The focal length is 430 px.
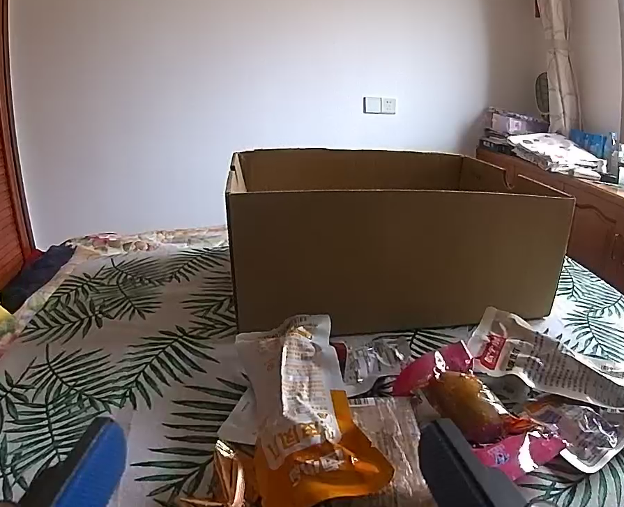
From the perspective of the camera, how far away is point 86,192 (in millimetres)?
2047

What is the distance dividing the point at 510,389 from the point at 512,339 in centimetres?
4.2

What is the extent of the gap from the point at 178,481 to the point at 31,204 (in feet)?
7.744

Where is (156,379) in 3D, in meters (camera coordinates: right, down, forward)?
(-0.113, 0.090, 0.288)

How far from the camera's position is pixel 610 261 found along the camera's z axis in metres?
1.346

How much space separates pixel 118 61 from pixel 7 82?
38.47 inches

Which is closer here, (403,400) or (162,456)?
(162,456)

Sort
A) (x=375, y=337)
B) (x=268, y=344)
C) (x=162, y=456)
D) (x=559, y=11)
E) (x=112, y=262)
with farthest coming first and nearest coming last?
(x=559, y=11), (x=112, y=262), (x=375, y=337), (x=268, y=344), (x=162, y=456)

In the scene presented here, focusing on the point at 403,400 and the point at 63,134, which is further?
the point at 63,134

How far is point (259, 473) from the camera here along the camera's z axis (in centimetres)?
19.7

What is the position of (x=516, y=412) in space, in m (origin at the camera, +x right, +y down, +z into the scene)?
(0.145, 0.105, 0.258)

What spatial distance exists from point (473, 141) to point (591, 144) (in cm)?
73.3

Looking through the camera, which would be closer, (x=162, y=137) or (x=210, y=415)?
(x=210, y=415)

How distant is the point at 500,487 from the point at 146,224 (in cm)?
229.8

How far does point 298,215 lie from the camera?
304mm

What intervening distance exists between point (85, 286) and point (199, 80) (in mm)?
1796

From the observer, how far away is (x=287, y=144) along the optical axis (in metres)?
2.156

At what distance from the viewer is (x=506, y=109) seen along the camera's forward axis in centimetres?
224.5

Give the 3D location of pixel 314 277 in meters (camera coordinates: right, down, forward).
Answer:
(0.002, 0.018, 0.326)

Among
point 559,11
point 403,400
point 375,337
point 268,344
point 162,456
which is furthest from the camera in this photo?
point 559,11

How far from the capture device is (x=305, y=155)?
523 millimetres

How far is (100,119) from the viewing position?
1932mm

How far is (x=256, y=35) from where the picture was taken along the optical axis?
76.13 inches
